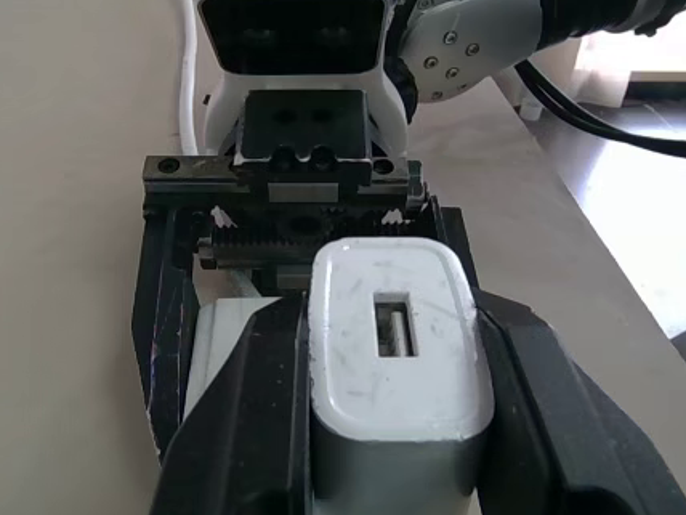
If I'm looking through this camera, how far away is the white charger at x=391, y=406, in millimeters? 74 mm, roughly.
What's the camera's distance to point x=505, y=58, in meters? Roughly 0.257 m.
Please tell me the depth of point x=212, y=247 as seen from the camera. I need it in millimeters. 173 mm from the camera.
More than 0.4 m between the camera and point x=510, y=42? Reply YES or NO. NO
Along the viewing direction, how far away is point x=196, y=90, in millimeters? Roughly 322 mm.
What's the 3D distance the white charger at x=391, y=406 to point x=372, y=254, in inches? Best guess: 1.0 in.
